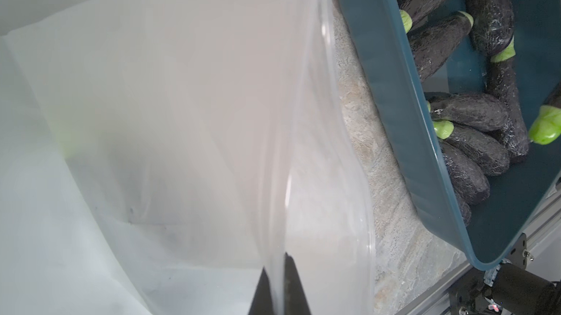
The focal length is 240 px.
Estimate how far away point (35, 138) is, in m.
0.140
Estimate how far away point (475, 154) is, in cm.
29.7
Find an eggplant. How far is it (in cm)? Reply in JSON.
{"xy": [474, 110], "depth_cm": 28.2}
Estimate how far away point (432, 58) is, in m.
0.263
